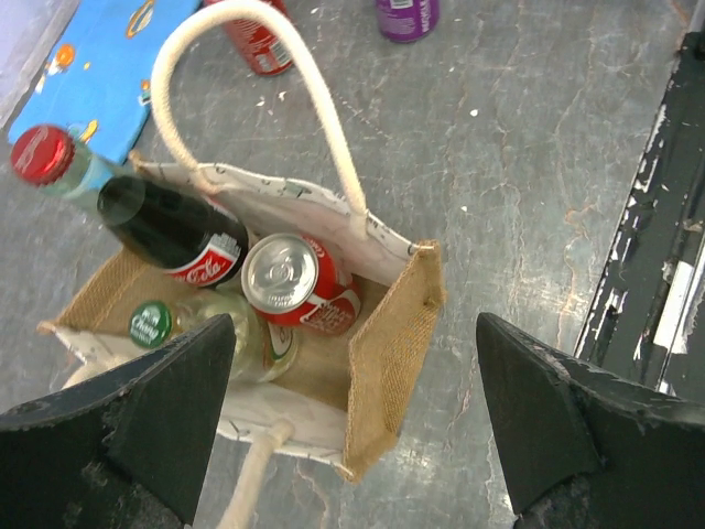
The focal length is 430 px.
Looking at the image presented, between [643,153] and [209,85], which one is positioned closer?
[643,153]

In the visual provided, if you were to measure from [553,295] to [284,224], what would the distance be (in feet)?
0.748

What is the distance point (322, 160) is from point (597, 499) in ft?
1.292

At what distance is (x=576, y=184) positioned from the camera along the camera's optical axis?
0.373 meters

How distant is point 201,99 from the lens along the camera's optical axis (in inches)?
19.04

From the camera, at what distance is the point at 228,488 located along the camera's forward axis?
0.369 meters

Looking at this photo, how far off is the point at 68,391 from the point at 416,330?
11.08 inches

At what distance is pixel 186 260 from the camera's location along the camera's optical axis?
0.264 m

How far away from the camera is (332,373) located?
0.371 m

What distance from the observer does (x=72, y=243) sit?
471 millimetres

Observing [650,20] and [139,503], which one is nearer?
[139,503]

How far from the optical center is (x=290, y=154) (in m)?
0.441

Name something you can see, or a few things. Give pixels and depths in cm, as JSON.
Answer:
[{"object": "green-capped bottle", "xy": [149, 322], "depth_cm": 23.4}, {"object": "canvas bag", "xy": [397, 353], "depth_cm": 31.9}, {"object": "red can", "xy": [292, 281], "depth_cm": 28.1}, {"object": "dark cola bottle", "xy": [166, 226], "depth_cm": 24.1}]

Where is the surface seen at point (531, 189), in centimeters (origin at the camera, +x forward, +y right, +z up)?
(38.0, 15.3, 6.6)

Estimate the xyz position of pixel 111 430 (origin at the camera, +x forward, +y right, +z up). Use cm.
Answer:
(7.6, -4.4, -3.0)

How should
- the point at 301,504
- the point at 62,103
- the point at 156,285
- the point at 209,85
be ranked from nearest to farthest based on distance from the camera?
1. the point at 156,285
2. the point at 301,504
3. the point at 209,85
4. the point at 62,103

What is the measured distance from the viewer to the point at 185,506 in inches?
4.20

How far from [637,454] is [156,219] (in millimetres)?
236
